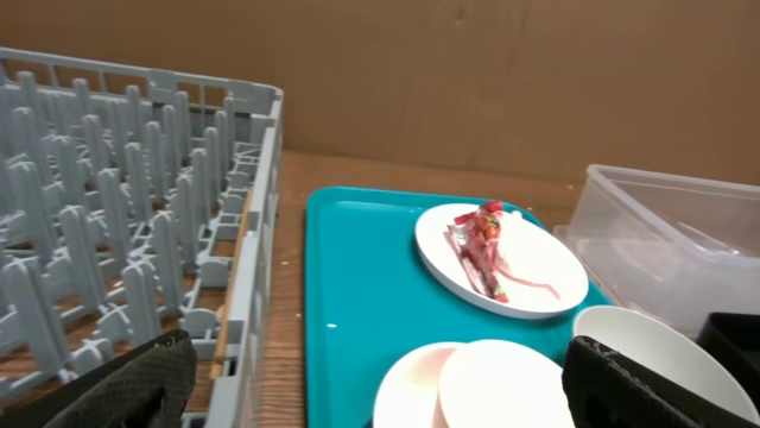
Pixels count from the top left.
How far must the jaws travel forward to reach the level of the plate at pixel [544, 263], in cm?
29.6 cm
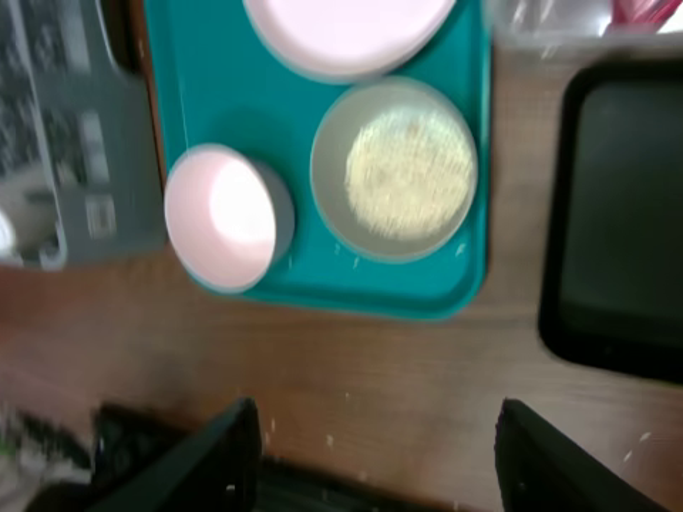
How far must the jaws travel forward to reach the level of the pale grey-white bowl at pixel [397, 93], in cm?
25.8 cm
